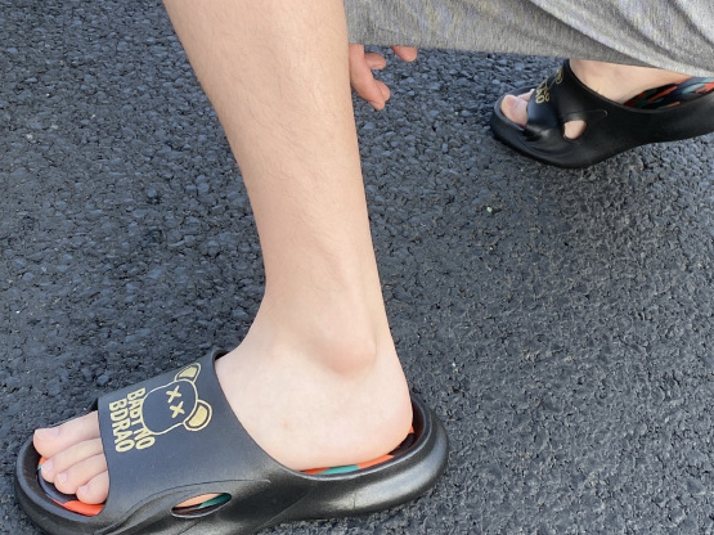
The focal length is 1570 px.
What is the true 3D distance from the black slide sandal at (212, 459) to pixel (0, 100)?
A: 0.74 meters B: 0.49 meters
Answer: B
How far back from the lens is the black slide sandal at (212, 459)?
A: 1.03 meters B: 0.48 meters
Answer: A
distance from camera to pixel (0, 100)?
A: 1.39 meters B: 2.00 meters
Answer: A
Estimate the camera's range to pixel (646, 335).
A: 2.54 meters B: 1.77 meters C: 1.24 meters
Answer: C
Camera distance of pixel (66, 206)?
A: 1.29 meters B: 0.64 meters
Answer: A
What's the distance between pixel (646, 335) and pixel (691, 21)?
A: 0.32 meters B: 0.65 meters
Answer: A
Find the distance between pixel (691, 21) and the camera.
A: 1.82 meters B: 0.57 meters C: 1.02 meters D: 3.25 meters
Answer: C
